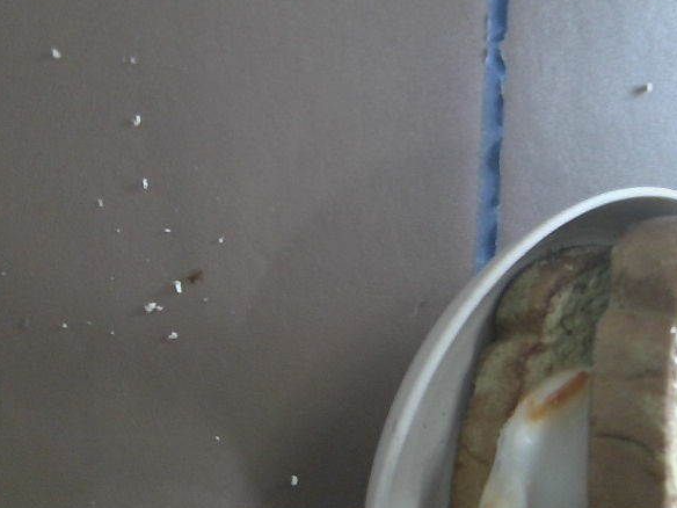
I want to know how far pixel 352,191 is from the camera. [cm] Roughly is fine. About 19 centimetres from the camera.
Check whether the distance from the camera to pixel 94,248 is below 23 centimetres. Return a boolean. True
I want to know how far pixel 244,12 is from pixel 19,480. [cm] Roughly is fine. Roughly 16 centimetres.
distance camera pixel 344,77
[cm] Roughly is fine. The depth is 19 centimetres.
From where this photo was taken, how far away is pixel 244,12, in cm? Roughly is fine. Estimated at 18 centimetres.
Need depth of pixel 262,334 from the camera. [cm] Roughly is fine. Its depth is about 18 centimetres.
